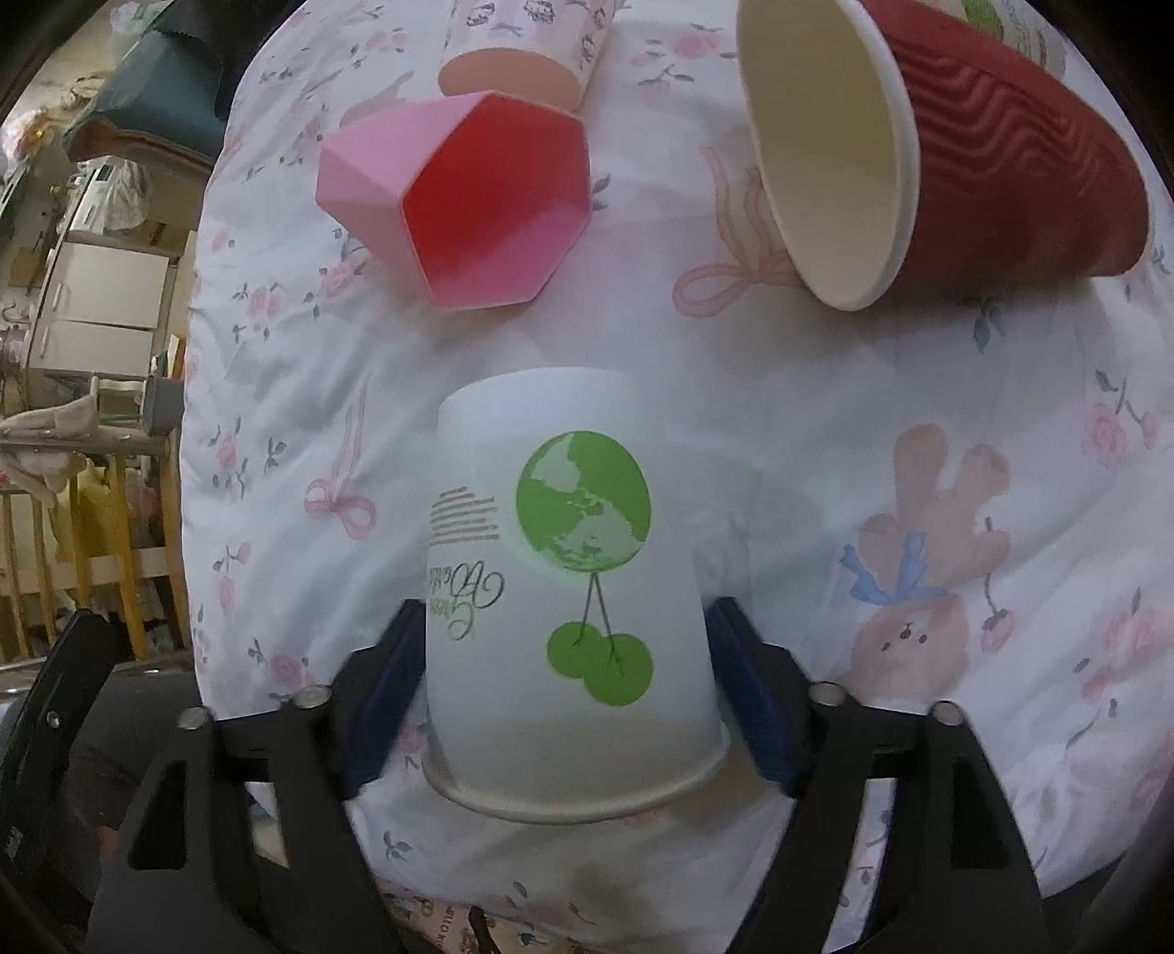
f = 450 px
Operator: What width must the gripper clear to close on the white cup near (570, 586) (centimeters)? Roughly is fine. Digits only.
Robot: 6
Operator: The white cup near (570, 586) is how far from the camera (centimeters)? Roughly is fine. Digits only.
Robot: 8
